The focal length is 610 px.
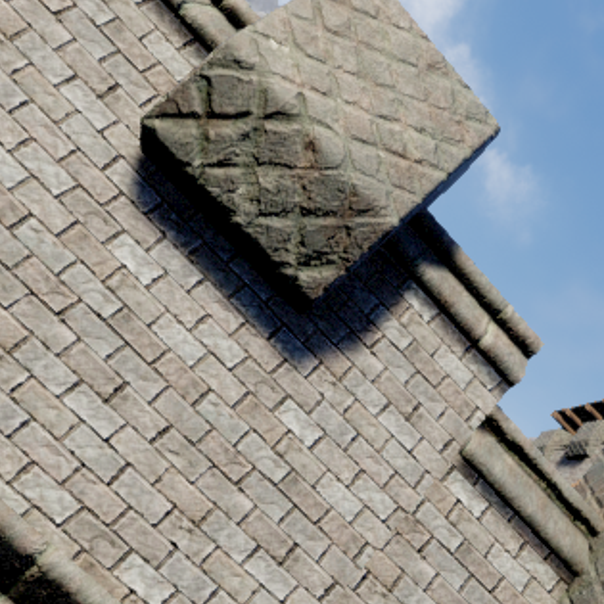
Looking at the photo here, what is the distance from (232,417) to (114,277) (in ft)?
3.33

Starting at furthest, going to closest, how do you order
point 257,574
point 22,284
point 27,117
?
point 27,117
point 22,284
point 257,574

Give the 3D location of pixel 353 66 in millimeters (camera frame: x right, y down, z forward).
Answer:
(348, -1378, 3975)

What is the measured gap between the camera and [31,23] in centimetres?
411

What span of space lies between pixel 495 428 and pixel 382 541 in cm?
118

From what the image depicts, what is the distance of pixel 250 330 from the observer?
3.83 metres

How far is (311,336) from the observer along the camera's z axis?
3.92 metres

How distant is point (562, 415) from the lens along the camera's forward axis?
127ft

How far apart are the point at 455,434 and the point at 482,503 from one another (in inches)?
20.1

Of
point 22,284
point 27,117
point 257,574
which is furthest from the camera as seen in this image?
point 27,117

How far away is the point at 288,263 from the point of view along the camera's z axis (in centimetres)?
371

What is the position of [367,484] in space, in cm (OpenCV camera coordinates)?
(41, 114, 369)

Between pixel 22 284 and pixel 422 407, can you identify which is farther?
pixel 422 407

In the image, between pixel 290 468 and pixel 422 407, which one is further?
pixel 422 407

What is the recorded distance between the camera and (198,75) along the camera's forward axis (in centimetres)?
379

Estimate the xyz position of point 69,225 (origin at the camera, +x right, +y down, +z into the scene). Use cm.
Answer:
(-124, -38, 378)

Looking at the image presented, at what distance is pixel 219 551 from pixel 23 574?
942mm

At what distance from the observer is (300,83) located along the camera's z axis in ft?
12.6

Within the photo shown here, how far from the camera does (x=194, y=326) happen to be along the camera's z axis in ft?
12.3

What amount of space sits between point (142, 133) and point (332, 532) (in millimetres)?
2520

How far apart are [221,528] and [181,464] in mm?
420

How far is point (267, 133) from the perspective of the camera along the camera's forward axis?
3.76 meters
